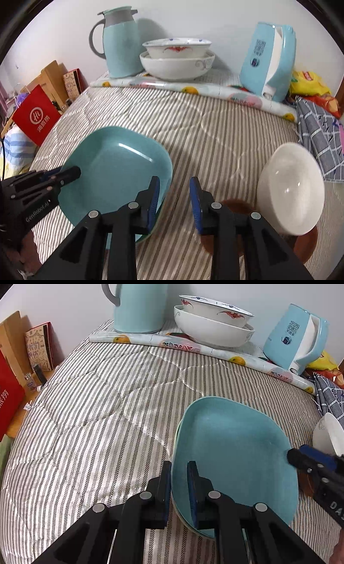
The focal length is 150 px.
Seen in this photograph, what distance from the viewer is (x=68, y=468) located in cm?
14.2

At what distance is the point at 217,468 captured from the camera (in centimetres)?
14.2

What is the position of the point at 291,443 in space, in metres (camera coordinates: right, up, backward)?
(0.201, -0.032, -0.199)

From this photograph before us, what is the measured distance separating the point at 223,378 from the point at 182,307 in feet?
0.661

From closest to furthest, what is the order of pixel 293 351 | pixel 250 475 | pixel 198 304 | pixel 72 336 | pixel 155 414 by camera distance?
pixel 250 475, pixel 155 414, pixel 198 304, pixel 293 351, pixel 72 336

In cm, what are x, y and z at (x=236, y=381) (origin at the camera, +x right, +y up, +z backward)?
(11.9, 8.0, -25.9)

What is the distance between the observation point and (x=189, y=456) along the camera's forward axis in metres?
0.140

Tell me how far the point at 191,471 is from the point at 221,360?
270 millimetres

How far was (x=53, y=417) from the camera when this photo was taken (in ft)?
0.572

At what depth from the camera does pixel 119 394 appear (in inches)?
8.25

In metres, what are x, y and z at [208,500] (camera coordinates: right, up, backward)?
(0.019, -0.041, -0.073)

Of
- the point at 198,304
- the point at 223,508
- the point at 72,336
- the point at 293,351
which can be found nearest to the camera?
the point at 223,508

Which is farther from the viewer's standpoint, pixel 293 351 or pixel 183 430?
pixel 293 351

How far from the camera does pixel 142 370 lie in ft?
0.792

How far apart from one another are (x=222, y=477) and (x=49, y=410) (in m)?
0.253

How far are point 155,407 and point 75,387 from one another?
141mm

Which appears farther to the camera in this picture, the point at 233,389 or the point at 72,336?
the point at 72,336

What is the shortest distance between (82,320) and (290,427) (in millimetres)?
665

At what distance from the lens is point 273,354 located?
319 mm

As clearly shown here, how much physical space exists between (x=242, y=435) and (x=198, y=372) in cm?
14.4

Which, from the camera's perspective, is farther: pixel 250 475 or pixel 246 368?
pixel 246 368

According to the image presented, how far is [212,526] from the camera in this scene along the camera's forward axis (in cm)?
6.4

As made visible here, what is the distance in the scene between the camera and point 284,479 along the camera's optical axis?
127 millimetres
